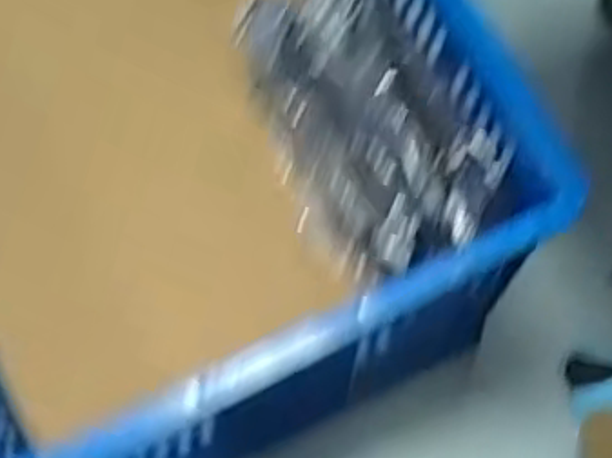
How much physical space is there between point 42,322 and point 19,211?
94mm

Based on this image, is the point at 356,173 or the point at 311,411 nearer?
the point at 356,173

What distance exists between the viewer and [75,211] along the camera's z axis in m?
0.801

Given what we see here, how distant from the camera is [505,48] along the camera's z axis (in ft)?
2.443

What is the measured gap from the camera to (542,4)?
5.920 feet

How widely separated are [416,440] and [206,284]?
0.360 meters

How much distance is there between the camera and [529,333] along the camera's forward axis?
107.3 cm

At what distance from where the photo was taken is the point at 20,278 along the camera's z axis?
0.810m

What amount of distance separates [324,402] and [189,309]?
0.273 metres

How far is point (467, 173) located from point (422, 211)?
1.97 inches

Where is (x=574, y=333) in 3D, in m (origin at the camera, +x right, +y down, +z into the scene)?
(0.284, 0.111, 1.077)

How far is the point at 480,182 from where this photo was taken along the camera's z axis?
772 mm

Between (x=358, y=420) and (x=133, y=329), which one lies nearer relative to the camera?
(x=133, y=329)

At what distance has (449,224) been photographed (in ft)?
2.470

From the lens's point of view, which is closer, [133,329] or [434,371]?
[133,329]

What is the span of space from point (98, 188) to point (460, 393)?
468 millimetres

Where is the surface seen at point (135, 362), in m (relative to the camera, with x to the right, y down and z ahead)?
(-0.142, 0.111, 0.838)

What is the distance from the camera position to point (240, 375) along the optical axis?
67.1cm

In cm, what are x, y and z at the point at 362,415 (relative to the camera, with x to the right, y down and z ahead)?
(5.9, 19.5, 106.2)

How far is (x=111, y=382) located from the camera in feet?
2.748

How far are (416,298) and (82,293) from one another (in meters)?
0.293
